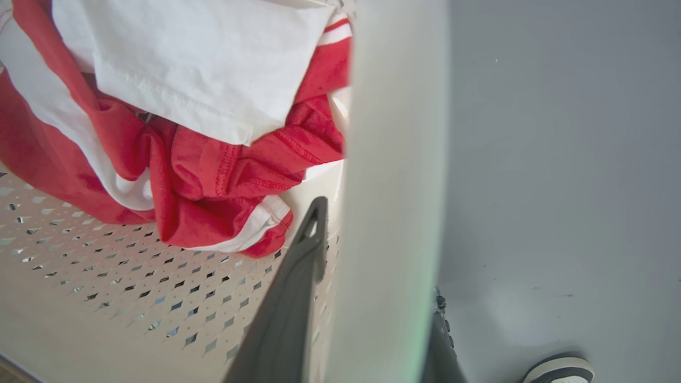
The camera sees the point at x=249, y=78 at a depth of 15.2 cm.
